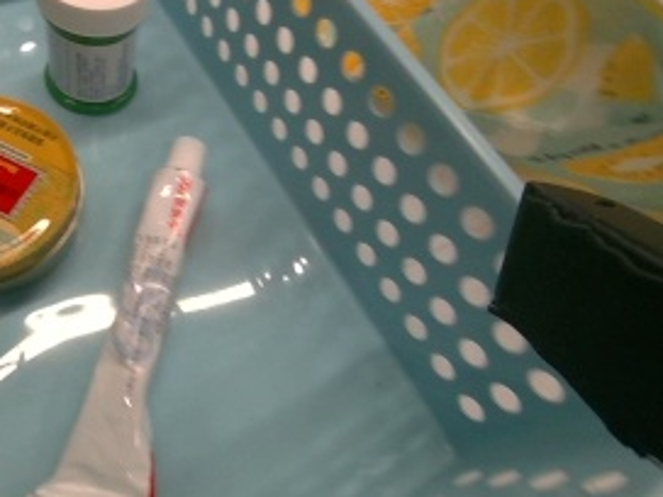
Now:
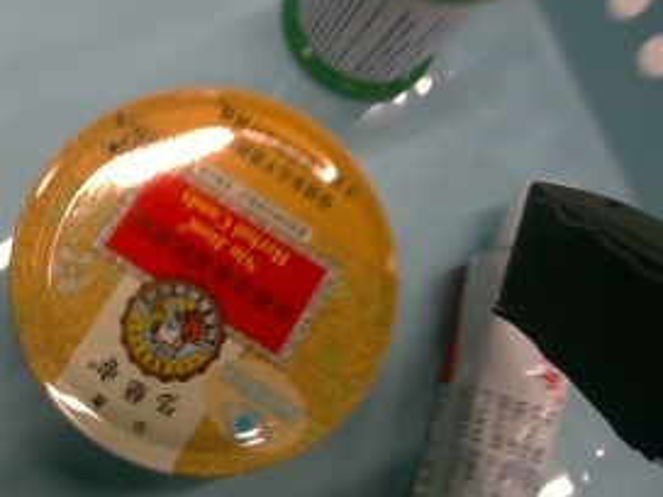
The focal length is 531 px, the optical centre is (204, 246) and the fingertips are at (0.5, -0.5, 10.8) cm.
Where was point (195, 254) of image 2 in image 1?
out of view
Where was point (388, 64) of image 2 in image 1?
[92, 88]
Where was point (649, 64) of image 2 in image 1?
[221, 56]
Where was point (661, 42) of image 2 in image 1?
[222, 45]
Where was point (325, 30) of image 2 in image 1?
[57, 75]
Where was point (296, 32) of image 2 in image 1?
[55, 90]
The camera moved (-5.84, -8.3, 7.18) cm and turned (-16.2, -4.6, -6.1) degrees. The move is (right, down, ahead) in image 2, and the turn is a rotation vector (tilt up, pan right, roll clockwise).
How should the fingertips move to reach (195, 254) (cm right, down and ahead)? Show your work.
Match in image 1: out of view, so can't triangulate
Estimated depth ~ 9.4 cm
Right of the camera = (x - centre x) * depth / focal length = (195 - 204) * 9.4 / 531 = -0.2 cm
Down from the camera = (y - centre y) * depth / focal length = (254 - 246) * 9.4 / 531 = 0.1 cm
From the fingertips = (right, down, depth) - fingertips = (-0.2, 0.1, 9.4) - (0.5, -0.5, 10.8) = (-0.7, 0.6, -1.4) cm
Between the fingers? yes
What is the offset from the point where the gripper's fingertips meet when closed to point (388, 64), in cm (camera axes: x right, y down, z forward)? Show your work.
Match in image 1: (92, 88)
Lens distortion: small
Corrected for the turn = (92, 88) rotated by (16.2, 4.6, 6.1) degrees = (152, -103)
Disparity in x = 152 - 388 = -236 px
Pixels from centre = 152 - 204 = -52 px
Depth = (focal length * move right - pixels from centre * move ahead) / disparity = (531 * (-5.84) - (-52) * 7.18) / (-236) = (-3101.04 - (-373.36)) / (-236) = -2727.68 / (-236) = 11.6 cm
Right of the camera = (x - centre x) * depth / focal length = (388 - 204) * 11.6 / 531 = 4.0 cm
Down from the camera = (y - centre y) * depth / focal length = (64 - 246) * 11.6 / 531 = -4.0 cm
From the fingertips = (right, down, depth) - fingertips = (4.0, -4.0, 11.6) - (0.5, -0.5, 10.8) = (3.5, -3.5, 0.8) cm
Between the fingers? no
